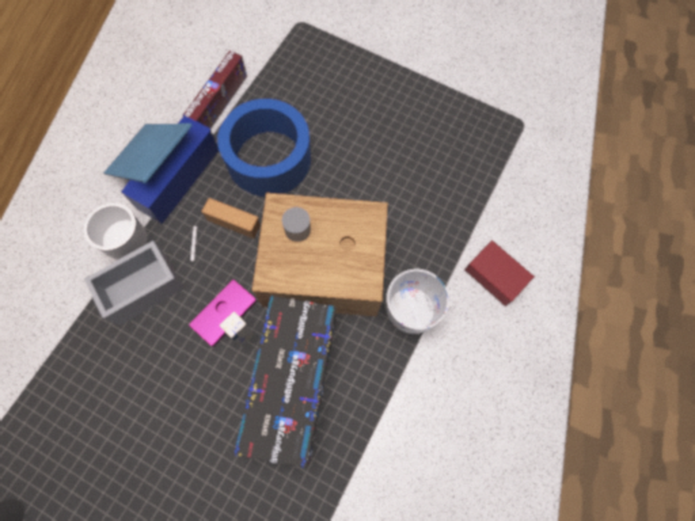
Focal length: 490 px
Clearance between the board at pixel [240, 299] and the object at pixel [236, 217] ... 2.1 inches
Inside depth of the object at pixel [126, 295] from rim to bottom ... 1.3 inches
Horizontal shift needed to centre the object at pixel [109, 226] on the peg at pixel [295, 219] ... 7.9 inches
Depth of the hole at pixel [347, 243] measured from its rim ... 0.3 inches
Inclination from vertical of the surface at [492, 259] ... 90 degrees
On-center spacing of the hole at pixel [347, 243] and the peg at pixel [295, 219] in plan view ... 2.0 inches
